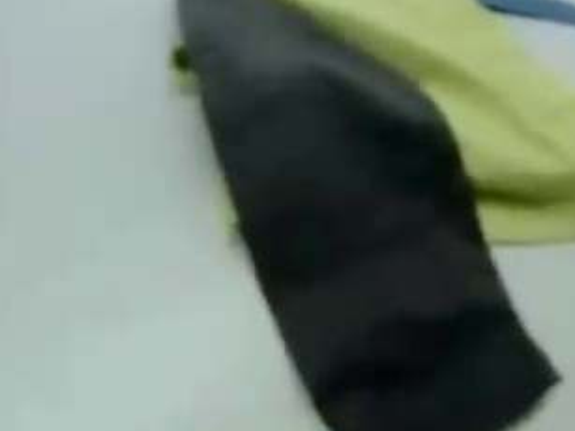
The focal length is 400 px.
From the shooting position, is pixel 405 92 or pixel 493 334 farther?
pixel 405 92

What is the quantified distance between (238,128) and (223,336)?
3.46 inches

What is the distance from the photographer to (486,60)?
23.3 cm

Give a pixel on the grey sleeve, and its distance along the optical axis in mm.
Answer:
(345, 203), 159 mm

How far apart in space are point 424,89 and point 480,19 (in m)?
0.149

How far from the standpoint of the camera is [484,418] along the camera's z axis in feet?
0.368

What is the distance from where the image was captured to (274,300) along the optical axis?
0.144 meters

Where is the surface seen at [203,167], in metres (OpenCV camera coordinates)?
(-0.041, -0.024, 0.190)

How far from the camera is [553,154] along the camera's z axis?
0.171 meters

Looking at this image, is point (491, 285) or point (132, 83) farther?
point (132, 83)

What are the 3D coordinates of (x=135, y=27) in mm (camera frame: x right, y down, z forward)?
(-134, -164, 298)

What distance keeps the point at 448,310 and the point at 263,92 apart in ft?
0.411

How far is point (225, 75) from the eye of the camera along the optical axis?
0.193m

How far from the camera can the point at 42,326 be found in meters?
0.142

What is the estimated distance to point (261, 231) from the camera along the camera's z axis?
0.505 ft

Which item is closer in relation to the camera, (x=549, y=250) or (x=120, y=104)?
(x=549, y=250)

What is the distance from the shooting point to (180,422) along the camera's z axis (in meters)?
0.120

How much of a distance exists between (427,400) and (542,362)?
0.167 feet
